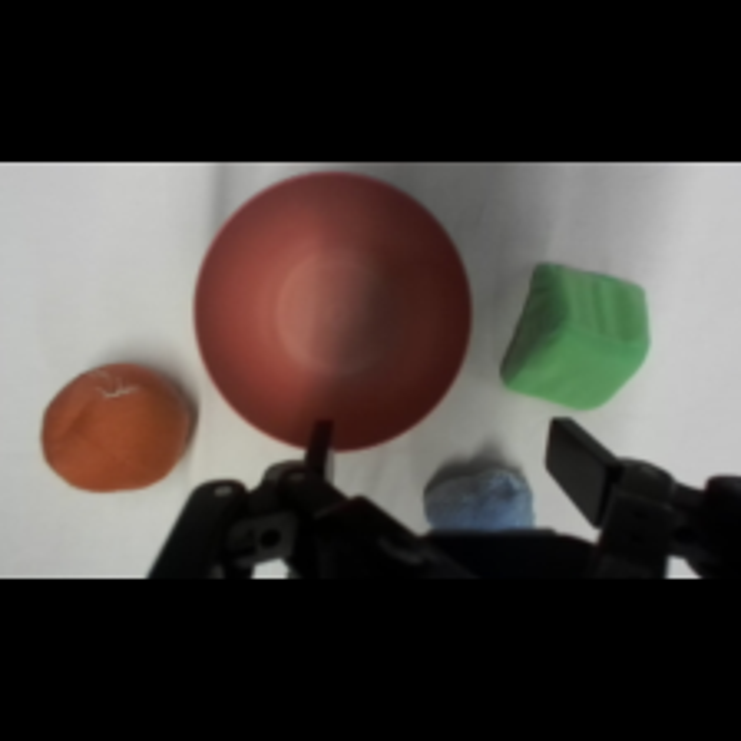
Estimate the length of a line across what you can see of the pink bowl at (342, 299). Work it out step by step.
Actual span: about 17.5 cm
Edge pixels: (196, 312), (471, 312)
Span in pixels = 471 - 196 = 275 px
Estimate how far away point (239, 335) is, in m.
0.28
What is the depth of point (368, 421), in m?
0.28
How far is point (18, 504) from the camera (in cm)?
33.7
